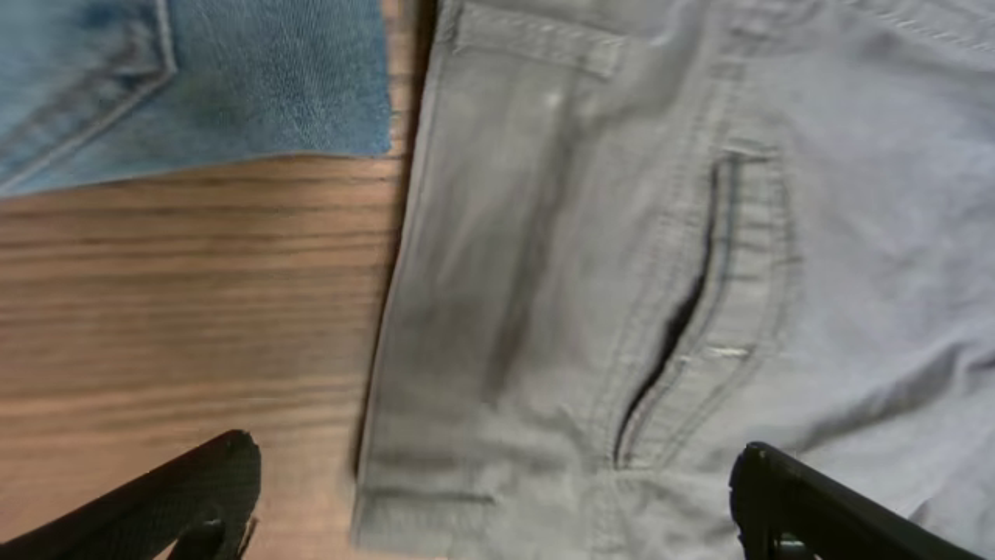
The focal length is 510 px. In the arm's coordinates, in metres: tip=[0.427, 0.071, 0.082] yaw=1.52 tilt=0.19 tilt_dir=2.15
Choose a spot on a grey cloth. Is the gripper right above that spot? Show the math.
Grey cloth: at (695, 273)
Where the gripper would land: (457, 289)
Gap right in the picture ~ 0.092 m
Gap up in the picture ~ 0.004 m
Picture right, in the arm's axes = (cos(yaw), sin(yaw)) = (cos(1.52), sin(1.52)) = (0.051, 0.999)
Picture up, in the arm's axes = (-sin(yaw), cos(yaw)) = (-0.999, 0.051)
Move = gap right * picture right + gap up * picture up = 0.092 * (0.051, 0.999) + 0.004 * (-0.999, 0.051) = (0.001, 0.092) m
Target = tip + move = (0.427, 0.071) + (0.001, 0.092) = (0.428, 0.163) m
Distance to move = sqrt(0.001**2 + 0.092**2) = 0.092 m
Lined up (within 0.02 m)? 0.092 >= 0.02, so no
